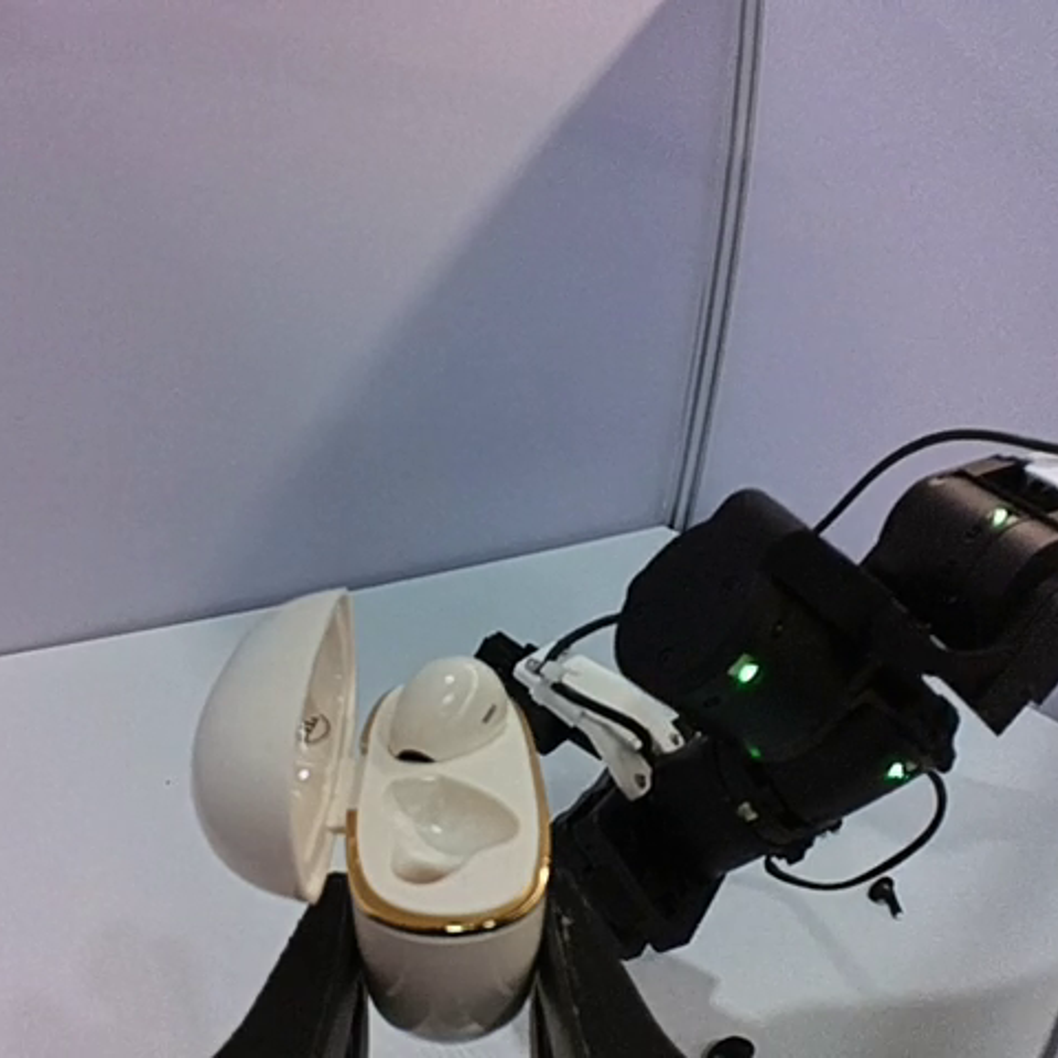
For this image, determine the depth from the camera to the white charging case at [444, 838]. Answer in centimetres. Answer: Close to 7.9cm.
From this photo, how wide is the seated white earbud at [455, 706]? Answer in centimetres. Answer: Maybe 1.5cm.
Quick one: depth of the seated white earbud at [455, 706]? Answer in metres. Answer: Somewhere near 0.092m.
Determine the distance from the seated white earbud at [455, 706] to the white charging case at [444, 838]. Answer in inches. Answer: My estimate is 0.7in.
